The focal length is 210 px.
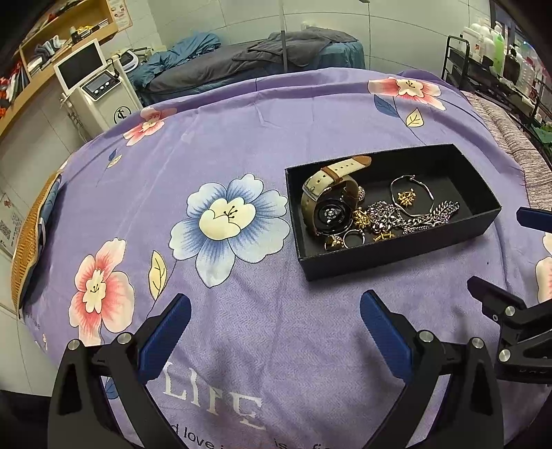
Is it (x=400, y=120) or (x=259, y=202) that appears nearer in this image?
(x=259, y=202)

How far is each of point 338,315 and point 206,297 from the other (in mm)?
114

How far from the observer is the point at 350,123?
0.264 m

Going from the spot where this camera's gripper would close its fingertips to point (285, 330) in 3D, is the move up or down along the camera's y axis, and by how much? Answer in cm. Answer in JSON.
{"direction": "down", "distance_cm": 3.8}

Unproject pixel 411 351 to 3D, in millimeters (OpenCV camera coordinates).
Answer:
(50, 43, 57)

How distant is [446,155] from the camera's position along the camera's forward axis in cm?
16.4

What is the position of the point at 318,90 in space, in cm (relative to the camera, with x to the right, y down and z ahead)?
(7.9, -26.2, 31.9)

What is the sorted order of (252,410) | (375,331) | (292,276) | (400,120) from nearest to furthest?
(375,331), (252,410), (292,276), (400,120)

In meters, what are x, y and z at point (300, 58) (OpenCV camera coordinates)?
(0.093, -0.649, 0.585)

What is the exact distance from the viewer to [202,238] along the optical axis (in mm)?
214

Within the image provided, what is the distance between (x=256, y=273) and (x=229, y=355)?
73mm

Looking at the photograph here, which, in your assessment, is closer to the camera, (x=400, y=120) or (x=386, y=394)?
(x=386, y=394)

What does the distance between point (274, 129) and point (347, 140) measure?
0.368ft

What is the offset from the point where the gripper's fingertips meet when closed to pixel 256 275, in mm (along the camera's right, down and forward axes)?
(-16, 1, 49)

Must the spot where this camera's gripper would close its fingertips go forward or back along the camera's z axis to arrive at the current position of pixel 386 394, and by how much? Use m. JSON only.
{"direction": "back", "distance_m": 0.028}

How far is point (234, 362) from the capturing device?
137mm

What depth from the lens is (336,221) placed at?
182mm

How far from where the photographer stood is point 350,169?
0.149 metres

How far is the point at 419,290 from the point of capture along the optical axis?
13.7cm

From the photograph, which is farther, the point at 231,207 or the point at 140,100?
the point at 140,100

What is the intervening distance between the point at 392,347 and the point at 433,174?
208 millimetres

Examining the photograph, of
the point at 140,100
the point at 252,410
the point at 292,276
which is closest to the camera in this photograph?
the point at 252,410

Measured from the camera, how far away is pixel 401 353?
6.0 cm

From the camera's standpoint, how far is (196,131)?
34.8cm

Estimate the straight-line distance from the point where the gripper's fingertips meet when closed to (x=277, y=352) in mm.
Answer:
54

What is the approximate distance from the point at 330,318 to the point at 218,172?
8.84 inches

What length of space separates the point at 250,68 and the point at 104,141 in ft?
2.056
